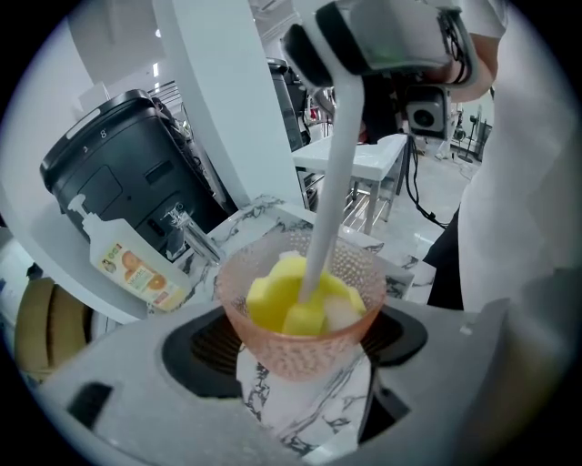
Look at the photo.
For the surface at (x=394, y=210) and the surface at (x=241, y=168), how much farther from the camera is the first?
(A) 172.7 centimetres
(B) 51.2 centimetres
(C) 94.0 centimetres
C
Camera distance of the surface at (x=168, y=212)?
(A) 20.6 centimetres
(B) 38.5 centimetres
A
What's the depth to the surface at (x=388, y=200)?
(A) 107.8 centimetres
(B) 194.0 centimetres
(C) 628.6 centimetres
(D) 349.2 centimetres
A
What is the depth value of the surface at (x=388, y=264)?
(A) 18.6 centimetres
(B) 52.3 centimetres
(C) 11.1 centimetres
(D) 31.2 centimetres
A
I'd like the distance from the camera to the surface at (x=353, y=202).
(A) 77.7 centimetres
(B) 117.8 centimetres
B
